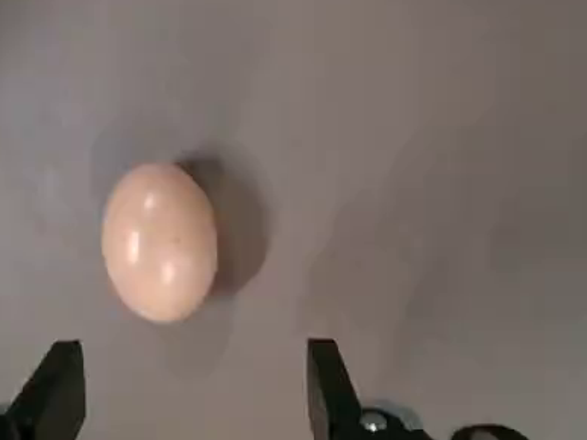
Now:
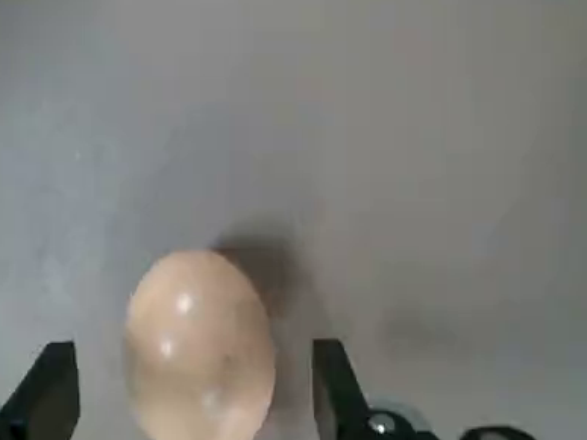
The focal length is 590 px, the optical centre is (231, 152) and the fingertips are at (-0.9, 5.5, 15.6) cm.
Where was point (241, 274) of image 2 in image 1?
[195, 184]
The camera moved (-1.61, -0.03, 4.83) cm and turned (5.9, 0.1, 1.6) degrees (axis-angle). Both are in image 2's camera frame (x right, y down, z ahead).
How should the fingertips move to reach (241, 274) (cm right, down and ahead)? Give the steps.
Match in image 1: (195, 184)
Lens distortion: small
With the camera's turn undone = (195, 184) rotated by (-5.9, -0.1, -1.6) degrees = (195, 247)
Shift in x = 195 − 241 = -46 px
Pixels from centre = 195 − 231 = -36 px
Depth = (focal length × move right − pixels from centre × move ahead) / shift = (590 × (-1.61) − (-36) × 4.83) / (-46) = (-949.9 − (-173.88)) / (-46) = -776.02 / (-46) = 16.9 cm
Right of the camera = (x − centre x) × depth / focal length = (241 − 231) × 16.9 / 590 = 0.3 cm
Down from the camera = (y − centre y) × depth / focal length = (274 − 152) × 16.9 / 590 = 3.5 cm
Offset = (right, down, depth) − fingertips = (0.3, 3.5, 16.9) − (-0.9, 5.5, 15.6) = (1.2, -2.0, 1.3) cm
Would closing now pinch that exact spot? no
